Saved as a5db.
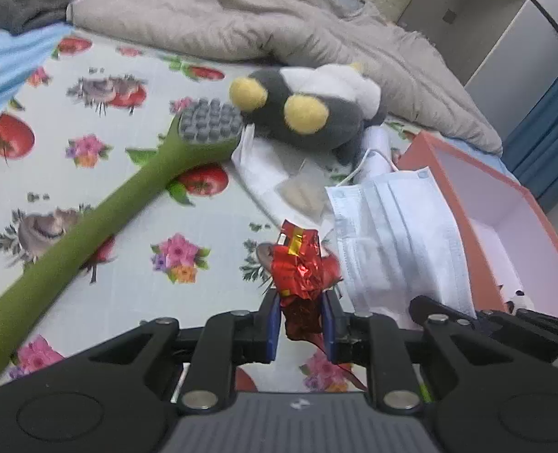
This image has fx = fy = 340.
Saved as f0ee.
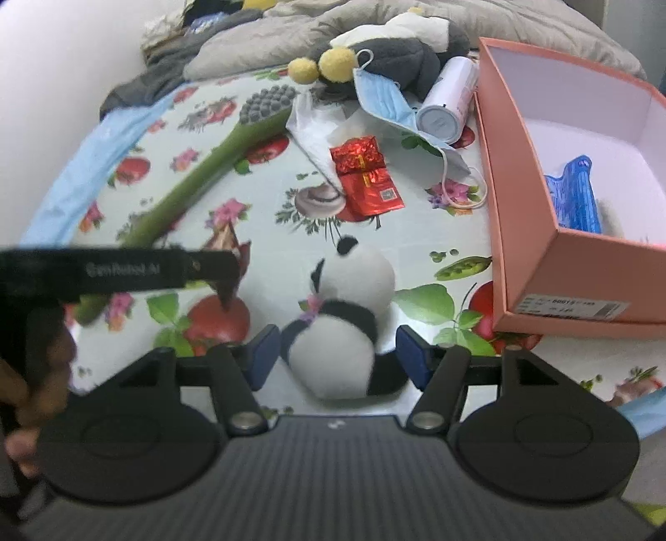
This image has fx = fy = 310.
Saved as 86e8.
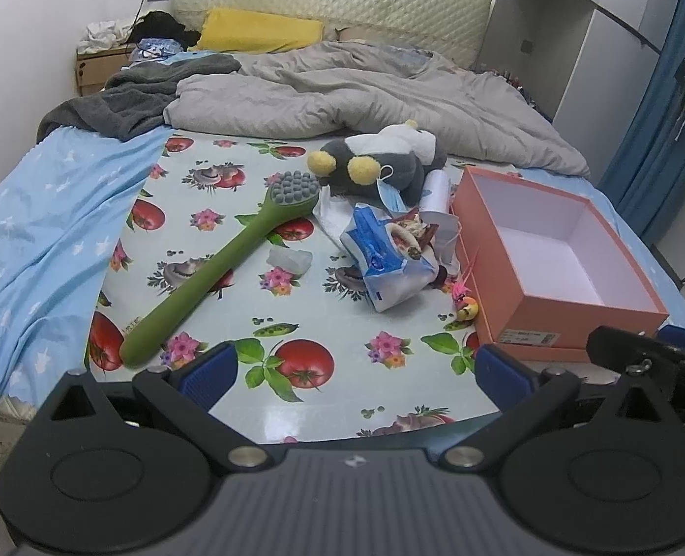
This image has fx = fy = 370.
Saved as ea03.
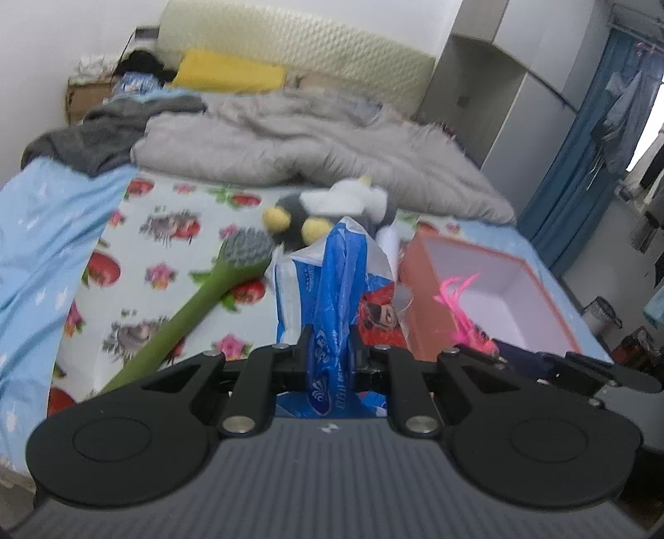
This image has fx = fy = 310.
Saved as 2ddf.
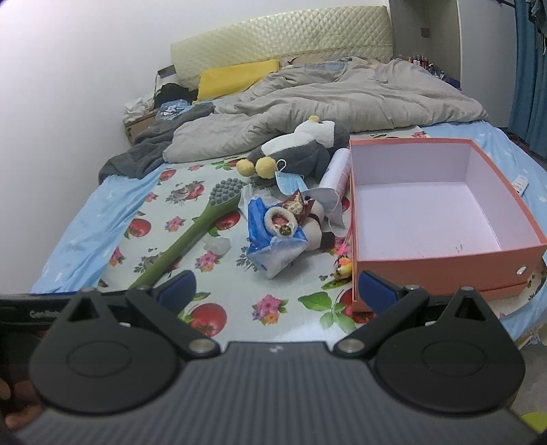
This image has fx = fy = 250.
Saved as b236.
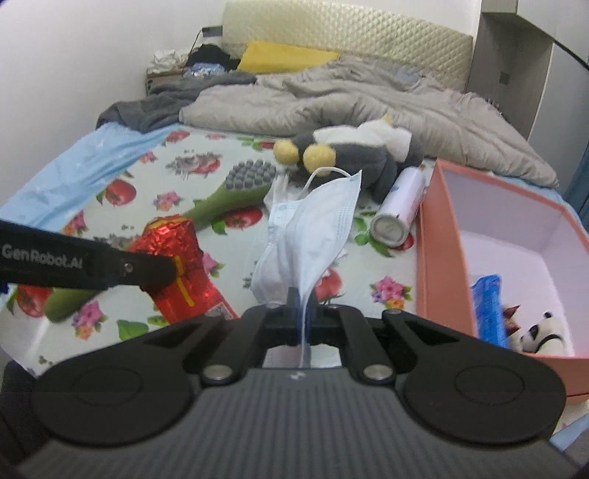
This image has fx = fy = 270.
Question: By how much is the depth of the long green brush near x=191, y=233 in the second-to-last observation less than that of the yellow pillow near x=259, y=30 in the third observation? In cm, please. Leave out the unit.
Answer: 99

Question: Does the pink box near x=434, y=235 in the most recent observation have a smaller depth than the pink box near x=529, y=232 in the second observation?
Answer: No.

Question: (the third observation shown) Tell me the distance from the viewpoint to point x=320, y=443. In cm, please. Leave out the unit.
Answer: 36

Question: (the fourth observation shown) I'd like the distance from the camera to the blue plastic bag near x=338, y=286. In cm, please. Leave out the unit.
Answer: 16

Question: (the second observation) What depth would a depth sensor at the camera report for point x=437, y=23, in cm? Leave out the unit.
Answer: 39

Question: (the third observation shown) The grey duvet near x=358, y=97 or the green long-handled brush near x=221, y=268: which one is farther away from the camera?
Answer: grey duvet

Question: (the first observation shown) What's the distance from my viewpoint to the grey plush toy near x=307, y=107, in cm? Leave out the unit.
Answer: 42

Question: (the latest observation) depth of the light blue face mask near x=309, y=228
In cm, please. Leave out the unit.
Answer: 16

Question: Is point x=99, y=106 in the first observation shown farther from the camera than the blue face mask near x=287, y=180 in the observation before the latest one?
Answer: No.

